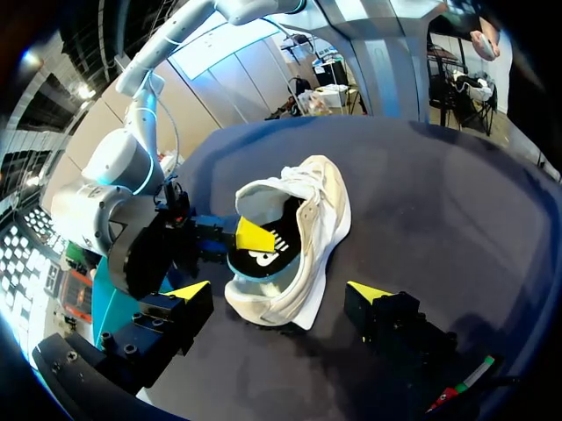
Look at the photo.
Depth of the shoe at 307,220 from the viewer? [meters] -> approximately 0.187 m
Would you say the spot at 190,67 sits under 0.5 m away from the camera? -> no
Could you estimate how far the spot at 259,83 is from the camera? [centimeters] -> approximately 211.6 cm
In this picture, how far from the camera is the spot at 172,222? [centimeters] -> approximately 15.8 cm
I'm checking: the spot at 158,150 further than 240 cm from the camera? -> no
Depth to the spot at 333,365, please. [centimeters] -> approximately 16.9 cm
